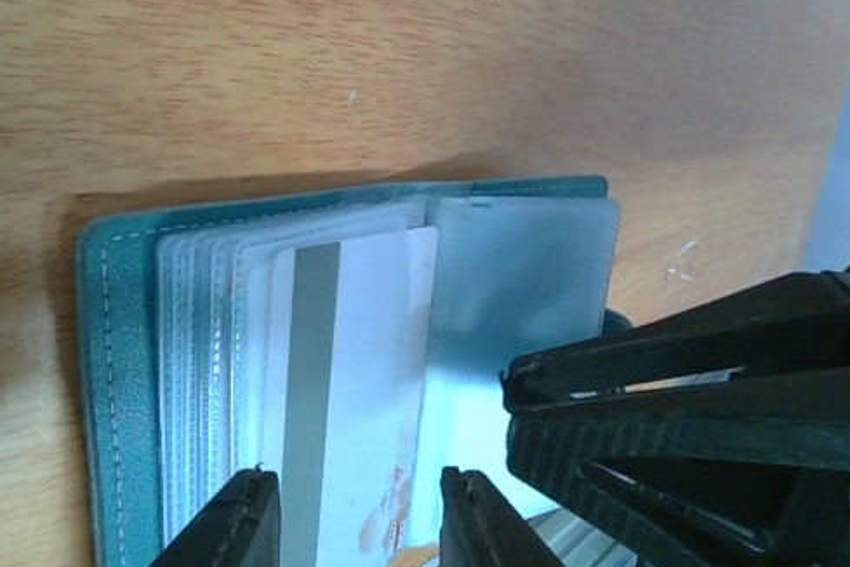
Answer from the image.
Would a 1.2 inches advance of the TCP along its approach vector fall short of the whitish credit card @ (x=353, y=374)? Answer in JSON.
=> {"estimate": true}
